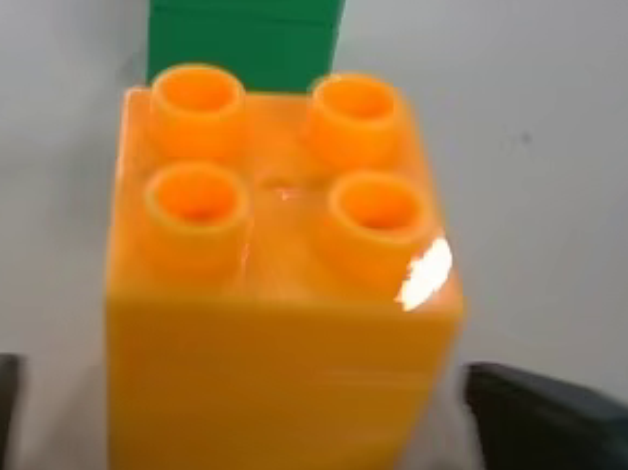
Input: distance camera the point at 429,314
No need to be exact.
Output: About 8 centimeters
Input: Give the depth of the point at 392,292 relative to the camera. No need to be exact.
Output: About 8 centimeters
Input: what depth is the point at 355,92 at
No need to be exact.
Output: About 10 centimeters
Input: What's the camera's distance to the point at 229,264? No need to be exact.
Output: About 8 centimeters
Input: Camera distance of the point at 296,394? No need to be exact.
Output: About 8 centimeters
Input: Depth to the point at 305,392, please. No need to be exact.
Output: About 8 centimeters
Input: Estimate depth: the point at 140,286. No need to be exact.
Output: About 8 centimeters
